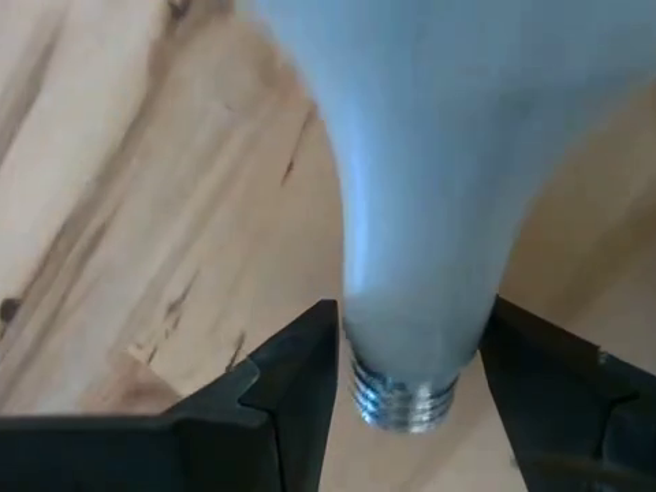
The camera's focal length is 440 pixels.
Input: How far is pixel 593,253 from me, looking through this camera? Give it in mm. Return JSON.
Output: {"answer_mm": 111}
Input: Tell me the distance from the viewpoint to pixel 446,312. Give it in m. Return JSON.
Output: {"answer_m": 0.076}
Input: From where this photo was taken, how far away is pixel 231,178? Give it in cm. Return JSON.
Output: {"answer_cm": 12.6}
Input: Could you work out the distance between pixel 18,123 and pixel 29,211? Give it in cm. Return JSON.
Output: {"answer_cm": 2.5}
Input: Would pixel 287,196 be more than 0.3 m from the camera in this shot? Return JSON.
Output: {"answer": false}
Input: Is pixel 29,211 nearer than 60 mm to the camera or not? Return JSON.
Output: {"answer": false}
